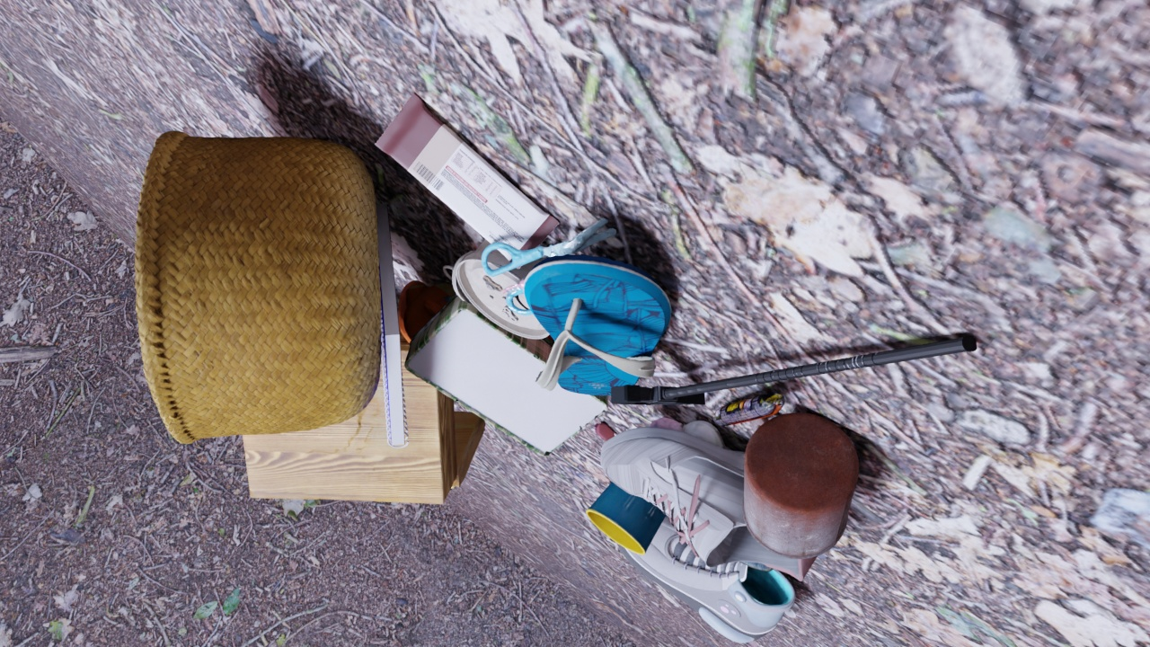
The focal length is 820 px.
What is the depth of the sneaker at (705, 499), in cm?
78.6
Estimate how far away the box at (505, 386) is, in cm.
88.5
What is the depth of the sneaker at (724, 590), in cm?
109.7
